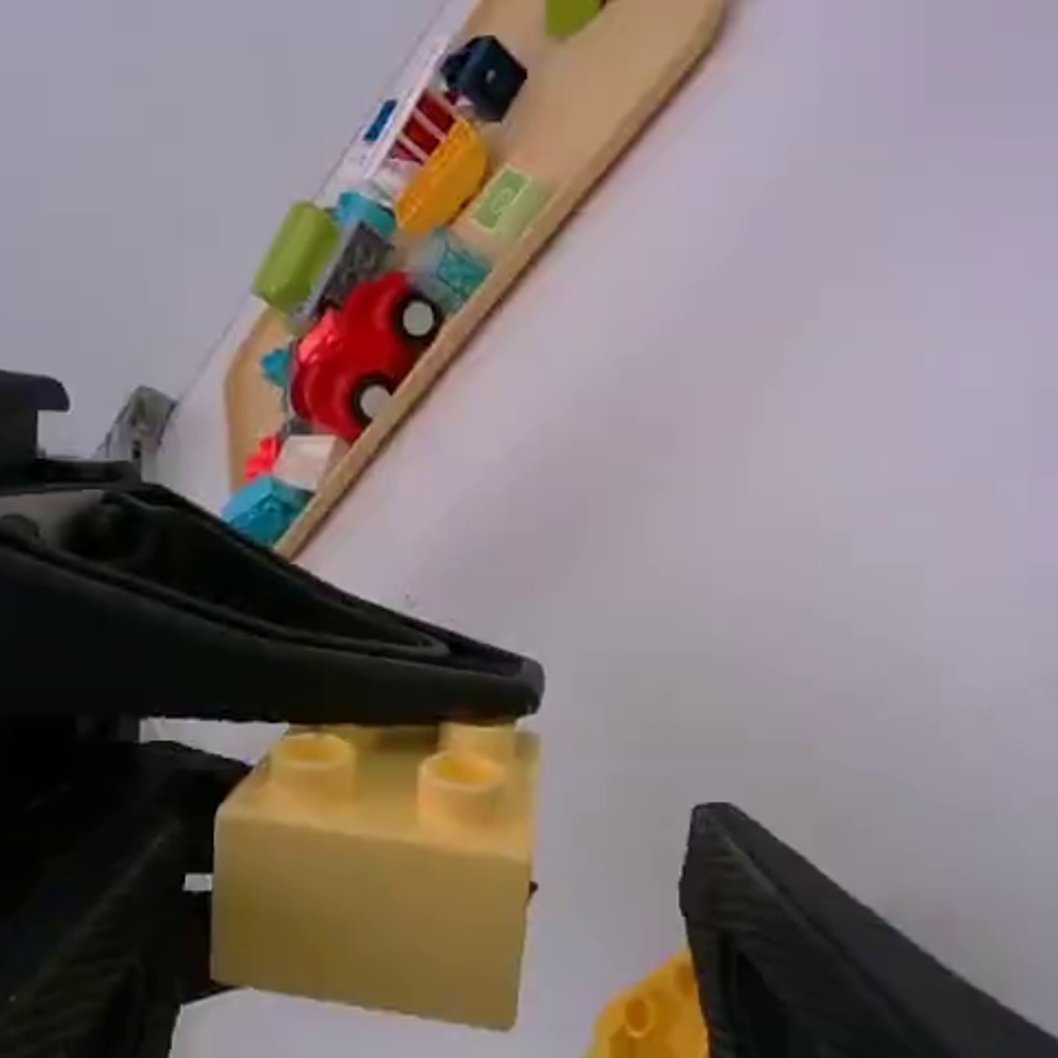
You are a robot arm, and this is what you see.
Q: How wide does the yellow block at pixel <369, 929> measure in mm?
A: 32 mm.
Q: Distance of the yellow block at pixel <369, 929> from the lens in mm?
A: 86 mm.
